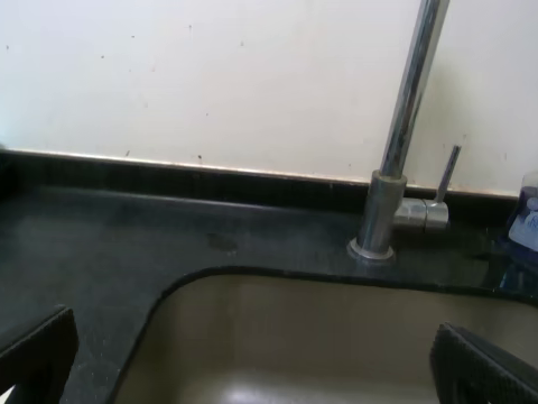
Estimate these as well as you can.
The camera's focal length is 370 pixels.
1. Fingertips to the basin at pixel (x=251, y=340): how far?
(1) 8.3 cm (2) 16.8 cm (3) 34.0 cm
(3)
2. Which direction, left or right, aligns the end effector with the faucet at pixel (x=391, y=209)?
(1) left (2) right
(2)
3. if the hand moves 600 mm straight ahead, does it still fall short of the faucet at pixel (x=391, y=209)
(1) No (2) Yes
(1)
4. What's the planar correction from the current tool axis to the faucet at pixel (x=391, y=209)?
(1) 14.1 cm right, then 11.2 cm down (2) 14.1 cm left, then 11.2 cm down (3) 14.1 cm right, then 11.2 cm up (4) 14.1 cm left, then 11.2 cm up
(1)
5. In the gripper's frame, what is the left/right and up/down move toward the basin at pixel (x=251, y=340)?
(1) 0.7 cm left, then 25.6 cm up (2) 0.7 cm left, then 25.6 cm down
(2)
